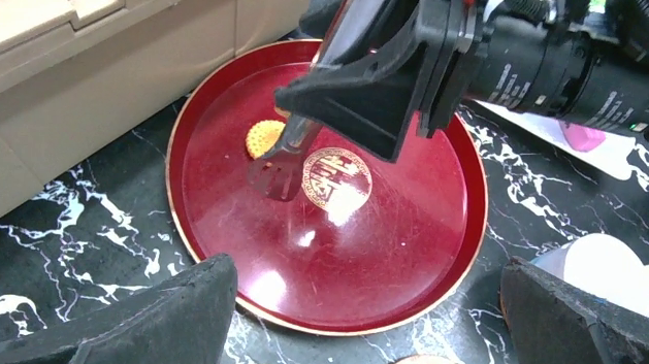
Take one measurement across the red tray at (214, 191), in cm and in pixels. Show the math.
Real size ≈ 29.4 cm
Opposite edges: (177, 118), (464, 274)
Size in pixels = √((464 − 177)² + (274 − 118)²) = 327 px
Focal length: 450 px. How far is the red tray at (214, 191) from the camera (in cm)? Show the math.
Depth = focal length × real size ÷ size in pixels = 450 × 29.4 ÷ 327 = 40.5 cm
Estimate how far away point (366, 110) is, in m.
0.239
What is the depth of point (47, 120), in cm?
30.0
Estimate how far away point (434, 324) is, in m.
0.414
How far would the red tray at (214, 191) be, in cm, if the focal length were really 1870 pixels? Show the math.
Depth = focal length × real size ÷ size in pixels = 1870 × 29.4 ÷ 327 = 168.1 cm
